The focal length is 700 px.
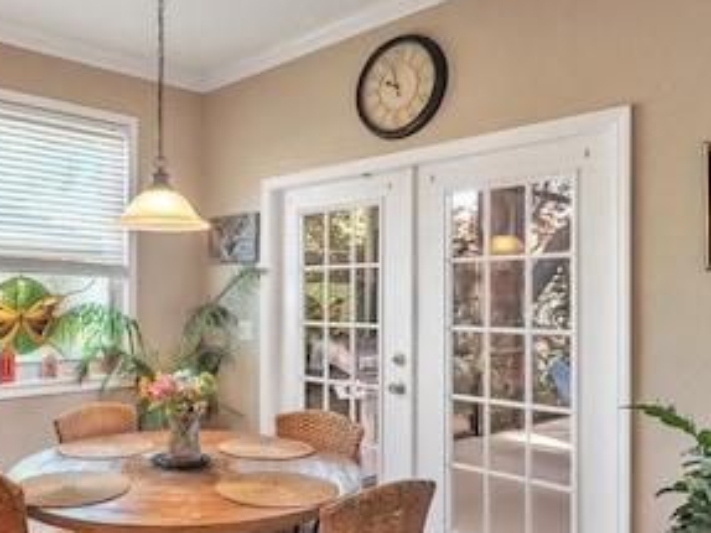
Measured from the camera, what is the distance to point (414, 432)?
3266 millimetres

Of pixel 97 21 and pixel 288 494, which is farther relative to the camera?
pixel 97 21

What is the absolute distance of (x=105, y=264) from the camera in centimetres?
368

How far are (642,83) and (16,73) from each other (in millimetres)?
2755

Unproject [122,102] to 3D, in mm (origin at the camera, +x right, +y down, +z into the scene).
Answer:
(-1325, -928, 3802)

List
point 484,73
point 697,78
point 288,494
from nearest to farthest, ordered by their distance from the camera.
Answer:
point 288,494
point 697,78
point 484,73

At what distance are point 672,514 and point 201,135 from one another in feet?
10.1

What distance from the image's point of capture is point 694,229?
2.61 meters

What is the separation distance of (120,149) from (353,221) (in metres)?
1.40

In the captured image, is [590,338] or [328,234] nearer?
[590,338]

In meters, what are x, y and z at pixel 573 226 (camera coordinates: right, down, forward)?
(0.78, -0.14, 2.88)

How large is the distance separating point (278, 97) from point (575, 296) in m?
1.90

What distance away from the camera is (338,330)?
358 centimetres

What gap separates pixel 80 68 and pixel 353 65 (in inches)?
57.1

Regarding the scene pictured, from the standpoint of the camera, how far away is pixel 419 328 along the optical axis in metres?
3.26

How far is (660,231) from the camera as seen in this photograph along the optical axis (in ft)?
8.77

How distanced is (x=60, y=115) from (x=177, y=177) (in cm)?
82

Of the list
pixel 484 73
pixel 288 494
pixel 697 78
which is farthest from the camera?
pixel 484 73

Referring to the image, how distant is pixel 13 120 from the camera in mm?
3318

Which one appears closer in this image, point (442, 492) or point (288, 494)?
point (288, 494)

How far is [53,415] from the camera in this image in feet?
11.2

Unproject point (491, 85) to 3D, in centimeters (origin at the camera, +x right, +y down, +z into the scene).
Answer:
(51, -73, 308)

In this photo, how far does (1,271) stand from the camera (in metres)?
3.24
